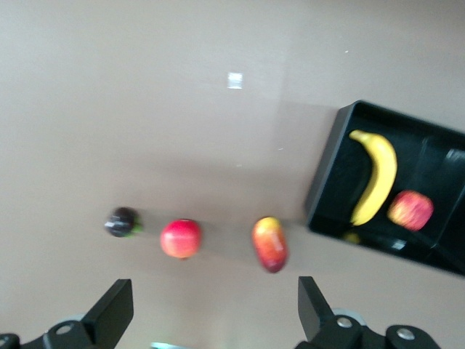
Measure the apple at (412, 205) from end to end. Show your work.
Actual span ≈ 7.1 cm
Opposite edges: (402, 226), (419, 193)
Span in pixels = sqrt((419 - 402)^2 + (226 - 193)^2) = 37 px
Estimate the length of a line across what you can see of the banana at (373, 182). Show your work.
Actual span ≈ 16.2 cm
Opposite edges: (372, 133), (374, 215)
Span in pixels = sqrt((374 - 372)^2 + (215 - 133)^2) = 82 px
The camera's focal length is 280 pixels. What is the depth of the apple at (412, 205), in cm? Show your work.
Depth = focal length * actual span / span in pixels = 280 * 7.1 / 37 = 53.7 cm
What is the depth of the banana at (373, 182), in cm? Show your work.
Depth = focal length * actual span / span in pixels = 280 * 16.2 / 82 = 55.3 cm
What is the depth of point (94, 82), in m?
0.558
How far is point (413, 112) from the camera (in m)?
0.543
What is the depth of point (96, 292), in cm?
67.1
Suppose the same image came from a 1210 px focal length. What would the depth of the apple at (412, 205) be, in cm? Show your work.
Depth = focal length * actual span / span in pixels = 1210 * 7.1 / 37 = 232.2 cm
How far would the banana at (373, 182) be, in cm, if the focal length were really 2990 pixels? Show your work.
Depth = focal length * actual span / span in pixels = 2990 * 16.2 / 82 = 590.7 cm
